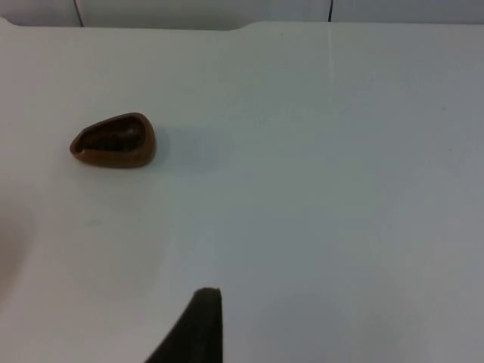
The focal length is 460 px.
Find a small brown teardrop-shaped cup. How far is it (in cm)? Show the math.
Location: (119, 141)
Edge pixels: (73, 140), (155, 140)
Apparent size = 155 − 73 = 82 px
Real size ≈ 9.0 cm
Distance = focal length × real size ÷ apparent size = 460 × 9.0 ÷ 82 = 50.5 cm
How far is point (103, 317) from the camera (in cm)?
41.5
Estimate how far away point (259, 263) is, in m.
0.447
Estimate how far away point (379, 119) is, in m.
0.578
